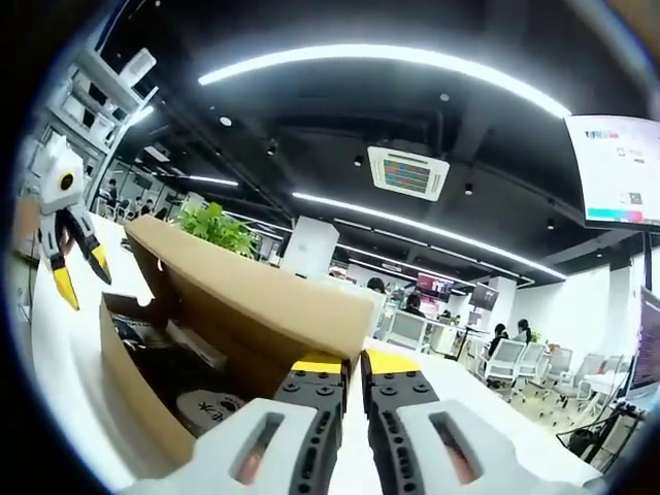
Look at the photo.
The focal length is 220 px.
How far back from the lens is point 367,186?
Approx. 3.46 m.

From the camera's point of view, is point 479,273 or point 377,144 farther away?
Point 479,273.

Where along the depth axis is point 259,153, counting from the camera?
Approx. 3.31 m.

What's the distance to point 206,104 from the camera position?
Approx. 2.19 m.

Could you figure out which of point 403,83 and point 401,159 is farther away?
Point 401,159.

